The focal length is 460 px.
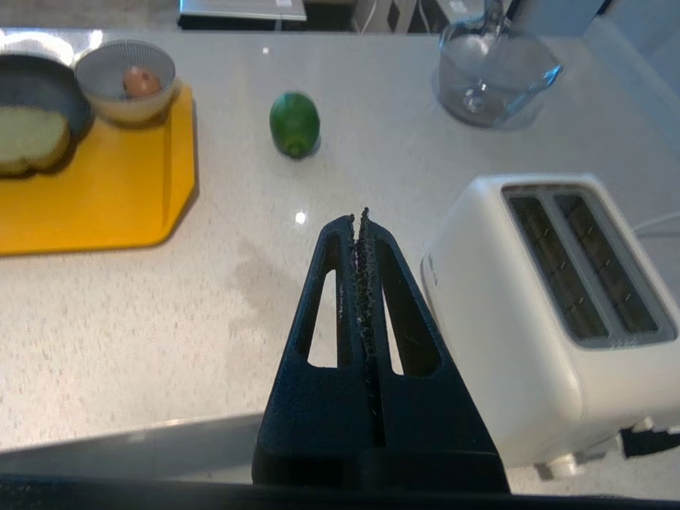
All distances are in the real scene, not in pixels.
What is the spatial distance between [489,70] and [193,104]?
16.41 inches

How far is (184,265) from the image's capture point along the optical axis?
469 mm

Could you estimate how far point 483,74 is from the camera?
661 millimetres

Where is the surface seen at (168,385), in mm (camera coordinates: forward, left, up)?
(403, 157, -119)

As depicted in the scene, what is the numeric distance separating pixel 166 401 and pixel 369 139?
0.409 m

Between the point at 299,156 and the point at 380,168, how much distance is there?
0.105 m

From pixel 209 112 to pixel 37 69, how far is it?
22.1cm

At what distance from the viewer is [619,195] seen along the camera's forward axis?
65.0 cm

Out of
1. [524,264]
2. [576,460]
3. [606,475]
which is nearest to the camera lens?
[524,264]

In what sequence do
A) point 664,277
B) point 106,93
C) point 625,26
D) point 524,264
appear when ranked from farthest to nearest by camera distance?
point 625,26, point 664,277, point 106,93, point 524,264

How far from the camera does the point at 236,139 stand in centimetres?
57.5

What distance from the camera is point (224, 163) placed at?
551 millimetres

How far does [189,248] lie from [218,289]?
60mm

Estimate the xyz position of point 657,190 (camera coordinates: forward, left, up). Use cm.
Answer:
(67.1, -44.9, 9.1)

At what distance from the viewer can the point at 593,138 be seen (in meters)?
0.712

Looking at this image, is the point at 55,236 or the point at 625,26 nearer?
the point at 55,236

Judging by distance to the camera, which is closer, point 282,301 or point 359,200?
point 282,301

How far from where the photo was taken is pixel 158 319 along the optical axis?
433 millimetres

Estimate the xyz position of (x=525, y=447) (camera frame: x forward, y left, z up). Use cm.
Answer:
(36.7, -14.6, -15.2)

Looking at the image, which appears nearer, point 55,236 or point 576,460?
point 576,460

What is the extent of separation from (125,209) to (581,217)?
17.90 inches

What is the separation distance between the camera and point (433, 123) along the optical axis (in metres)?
0.655

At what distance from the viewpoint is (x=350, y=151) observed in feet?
1.964
